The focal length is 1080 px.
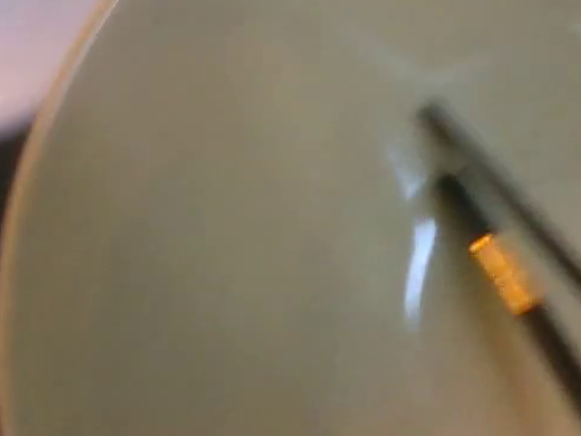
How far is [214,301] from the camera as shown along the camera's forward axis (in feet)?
0.797

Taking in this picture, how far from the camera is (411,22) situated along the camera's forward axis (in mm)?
234

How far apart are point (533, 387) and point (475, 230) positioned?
42 millimetres

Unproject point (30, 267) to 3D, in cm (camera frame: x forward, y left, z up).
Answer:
(21.1, 4.8, -1.0)

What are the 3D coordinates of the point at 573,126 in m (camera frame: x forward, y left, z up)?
(0.247, -0.065, 0.021)

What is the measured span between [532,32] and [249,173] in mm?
69

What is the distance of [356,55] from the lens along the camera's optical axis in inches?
9.26

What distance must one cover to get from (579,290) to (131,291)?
4.13 inches

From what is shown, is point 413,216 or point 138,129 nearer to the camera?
point 138,129

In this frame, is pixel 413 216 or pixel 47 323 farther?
pixel 413 216

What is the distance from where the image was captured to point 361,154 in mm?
251

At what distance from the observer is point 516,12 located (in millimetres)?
234

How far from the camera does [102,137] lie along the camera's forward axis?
0.699ft

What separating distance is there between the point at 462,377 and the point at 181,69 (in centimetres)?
10.2

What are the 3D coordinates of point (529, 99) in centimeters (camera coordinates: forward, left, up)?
(24.8, -5.5, 2.8)

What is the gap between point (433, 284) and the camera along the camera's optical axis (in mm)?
263

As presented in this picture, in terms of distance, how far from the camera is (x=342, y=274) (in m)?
0.258

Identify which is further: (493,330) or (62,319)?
(493,330)

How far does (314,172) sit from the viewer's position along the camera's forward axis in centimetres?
24.7

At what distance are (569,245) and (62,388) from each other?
0.120 meters
